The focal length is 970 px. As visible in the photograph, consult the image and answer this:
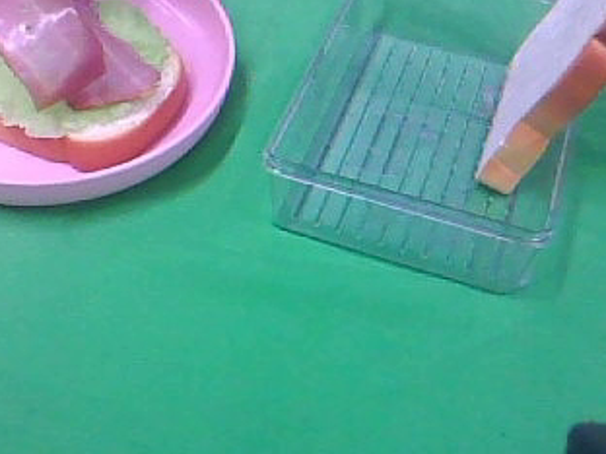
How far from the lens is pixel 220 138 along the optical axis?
0.519 metres

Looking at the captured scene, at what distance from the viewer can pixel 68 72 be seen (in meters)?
0.479

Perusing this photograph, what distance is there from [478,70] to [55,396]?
0.314 meters

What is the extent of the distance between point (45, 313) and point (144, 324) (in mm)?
45

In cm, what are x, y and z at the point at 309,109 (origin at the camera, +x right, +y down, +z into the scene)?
(0.3, -6.3, 52.6)

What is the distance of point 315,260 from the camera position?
46.6 cm

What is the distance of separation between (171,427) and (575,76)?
0.775 ft

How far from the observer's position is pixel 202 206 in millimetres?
484

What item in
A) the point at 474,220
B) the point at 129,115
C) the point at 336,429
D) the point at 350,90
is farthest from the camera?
the point at 350,90

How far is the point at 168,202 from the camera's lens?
1.583ft

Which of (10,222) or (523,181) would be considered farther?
(523,181)

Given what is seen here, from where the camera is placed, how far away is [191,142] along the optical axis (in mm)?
488

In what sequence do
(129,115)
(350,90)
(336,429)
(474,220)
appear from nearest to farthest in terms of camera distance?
1. (336,429)
2. (474,220)
3. (129,115)
4. (350,90)

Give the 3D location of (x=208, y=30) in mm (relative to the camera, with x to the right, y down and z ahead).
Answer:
(-53, -110, 544)

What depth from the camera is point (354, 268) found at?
46.5 centimetres

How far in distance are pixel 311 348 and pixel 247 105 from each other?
165 mm

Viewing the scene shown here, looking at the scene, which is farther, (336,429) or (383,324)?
(383,324)

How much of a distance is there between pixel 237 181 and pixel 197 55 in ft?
0.289

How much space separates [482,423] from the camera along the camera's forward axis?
16.30 inches

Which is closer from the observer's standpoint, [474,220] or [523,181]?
[474,220]

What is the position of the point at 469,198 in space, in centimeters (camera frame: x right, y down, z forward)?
(8.4, -1.4, 50.3)

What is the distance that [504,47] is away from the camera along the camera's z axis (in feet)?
1.926
